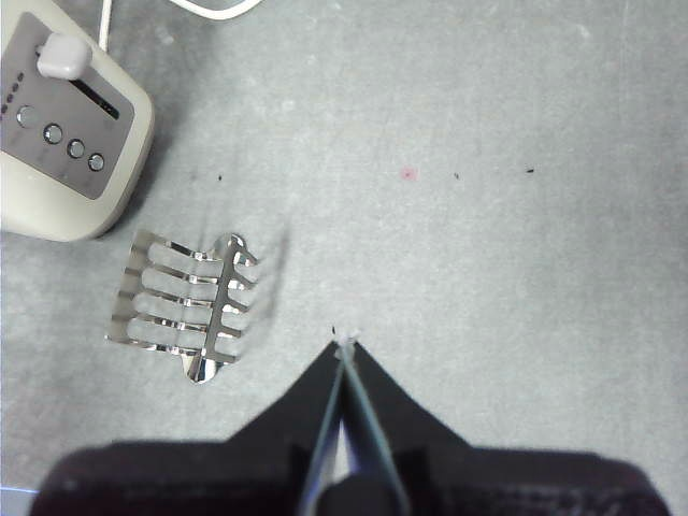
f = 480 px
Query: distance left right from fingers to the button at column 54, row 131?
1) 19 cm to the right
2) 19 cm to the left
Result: 2)
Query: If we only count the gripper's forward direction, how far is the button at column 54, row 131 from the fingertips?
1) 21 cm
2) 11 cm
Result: 1)
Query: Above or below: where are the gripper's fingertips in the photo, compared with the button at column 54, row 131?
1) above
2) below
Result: 2)
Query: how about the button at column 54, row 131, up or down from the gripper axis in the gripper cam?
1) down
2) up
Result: 2)
